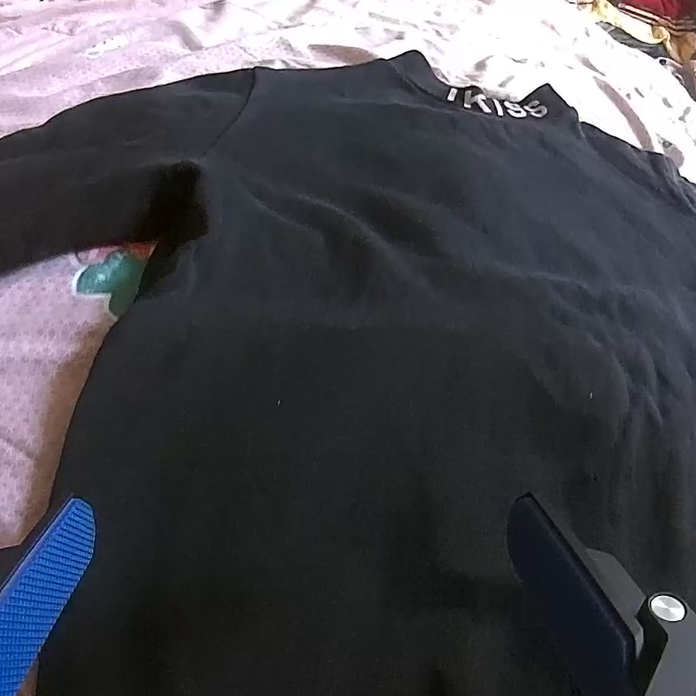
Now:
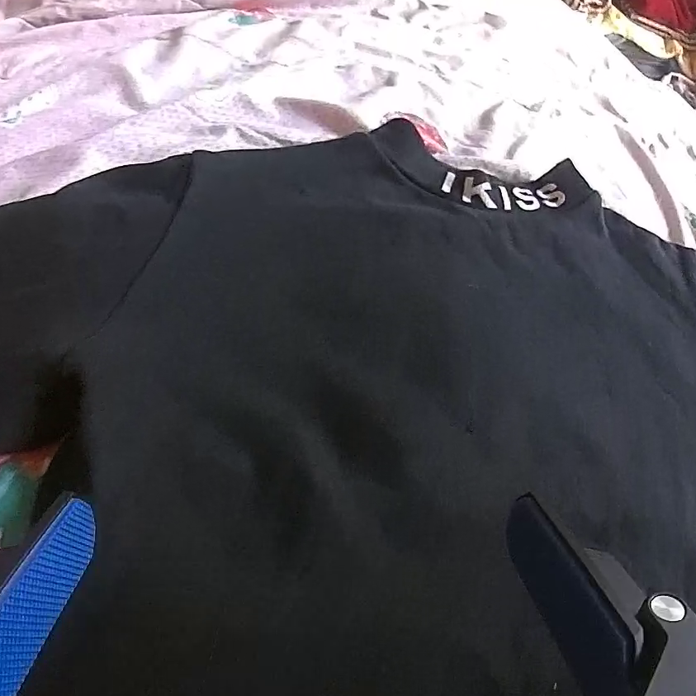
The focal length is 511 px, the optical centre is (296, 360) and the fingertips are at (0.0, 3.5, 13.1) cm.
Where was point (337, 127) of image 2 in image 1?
[360, 63]
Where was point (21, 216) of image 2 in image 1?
[119, 102]
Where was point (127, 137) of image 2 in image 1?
[195, 64]
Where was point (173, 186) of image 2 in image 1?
[242, 86]
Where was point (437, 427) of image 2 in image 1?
[459, 226]
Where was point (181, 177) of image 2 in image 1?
[247, 81]
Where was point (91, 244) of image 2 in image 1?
[182, 117]
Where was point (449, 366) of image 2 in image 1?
[463, 195]
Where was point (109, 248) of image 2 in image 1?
[198, 119]
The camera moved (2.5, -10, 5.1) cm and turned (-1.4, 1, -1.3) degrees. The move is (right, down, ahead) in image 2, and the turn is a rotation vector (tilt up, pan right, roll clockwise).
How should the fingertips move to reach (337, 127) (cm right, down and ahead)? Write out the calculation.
In image 1: (360, 63)
Lens distortion: too large to triangulate
Estimated depth ~ 31.6 cm
Right of the camera ~ 2.7 cm
Down from the camera ~ -15.6 cm
From the fingertips = (right, down, depth) - fingertips = (2.7, -15.6, 31.6) - (0.0, 3.5, 13.1) = (2.7, -19.1, 18.5) cm
Would closing now pinch that exact spot? no
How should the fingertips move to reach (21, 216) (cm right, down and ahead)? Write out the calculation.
In image 1: (119, 102)
Lens distortion: too large to triangulate
Estimated depth ~ 22.3 cm
Right of the camera ~ -13.8 cm
Down from the camera ~ -7.3 cm
From the fingertips = (right, down, depth) - fingertips = (-13.8, -7.3, 22.3) - (0.0, 3.5, 13.1) = (-13.8, -10.8, 9.2) cm
Would closing now pinch that exact spot? no
